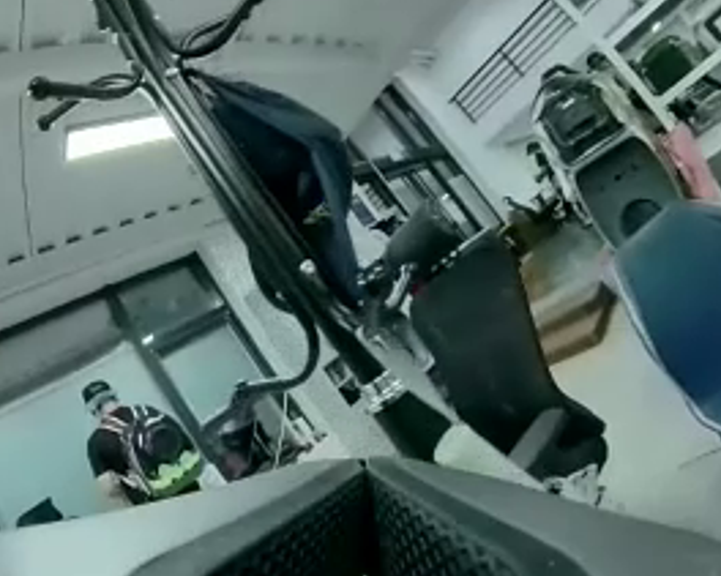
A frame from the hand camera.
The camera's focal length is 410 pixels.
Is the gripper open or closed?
The two dark textured parts at the bottom edge meet in the middle, so it looks closed.
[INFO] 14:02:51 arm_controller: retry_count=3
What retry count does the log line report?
3 retries
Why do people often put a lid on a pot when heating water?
A lid keeps the heat in, so the water boils sooner.
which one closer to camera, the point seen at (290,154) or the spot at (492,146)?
point seen at (290,154)
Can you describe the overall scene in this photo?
This is a tilted indoor view of a room with chairs, a dark coat stand with something dark hanging on it, and shelving with various items. A person wearing a cap and a backpack stands on the left near a large glass panel. A lit rectangular light is set in the ceiling.
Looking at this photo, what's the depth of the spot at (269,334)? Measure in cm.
360
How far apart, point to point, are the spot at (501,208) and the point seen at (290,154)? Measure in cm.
676
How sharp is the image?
Rather soft and blurry.
